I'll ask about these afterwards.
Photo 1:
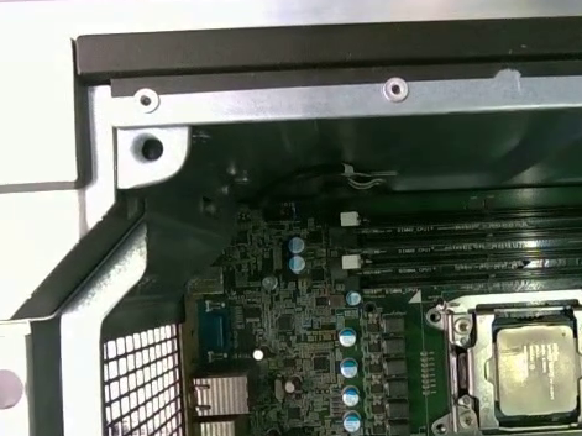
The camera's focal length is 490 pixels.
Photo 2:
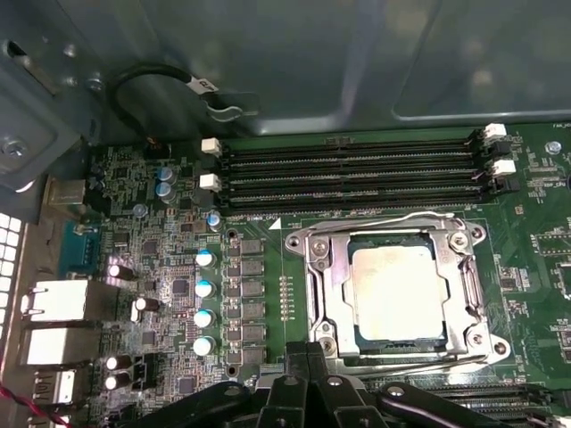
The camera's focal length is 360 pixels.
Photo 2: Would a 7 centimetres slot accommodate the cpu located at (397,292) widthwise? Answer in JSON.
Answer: {"estimate": true}
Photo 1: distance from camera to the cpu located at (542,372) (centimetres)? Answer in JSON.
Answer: {"estimate_cm": 23.9}
